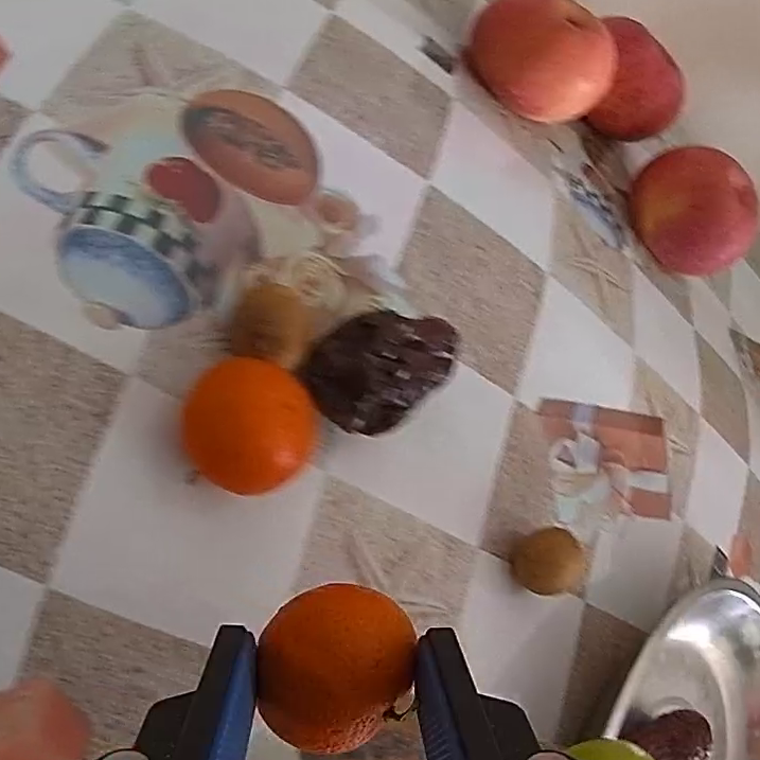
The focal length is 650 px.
**Question:** For a vector drawn from the orange at pixel 249,418 to the small brown fruit at pixel 549,557 in image coordinates, does its horizontal component point right or left?
**Answer:** right

**Question:** Would light from a torch held at the dark wrinkled date have to travel right or left across the picture to reach the orange at pixel 249,418?
**Answer:** left

**Question:** Sweeping a sheet leftward across the whole view, which ends up covered last: the dark wrinkled date or the small brown fruit at pixel 549,557?
**Answer:** the dark wrinkled date

